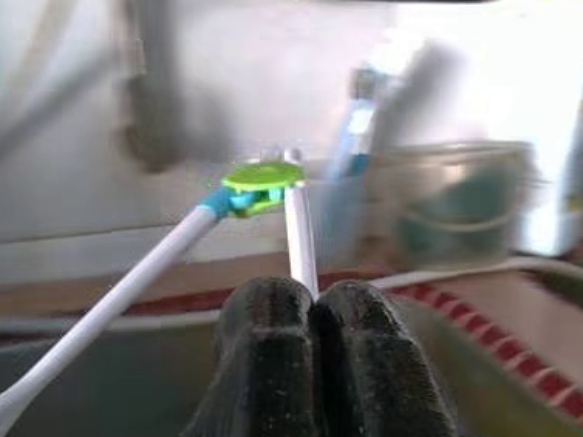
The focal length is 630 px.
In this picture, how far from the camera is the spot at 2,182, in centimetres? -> 46.8 centimetres
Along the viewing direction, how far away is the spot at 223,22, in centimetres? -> 49.0 centimetres
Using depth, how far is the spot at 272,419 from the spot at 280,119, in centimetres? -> 47.6 centimetres
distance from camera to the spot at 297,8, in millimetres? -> 506 millimetres
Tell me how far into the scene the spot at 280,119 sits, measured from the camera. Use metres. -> 0.526 metres
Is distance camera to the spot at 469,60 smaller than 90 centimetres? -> Yes
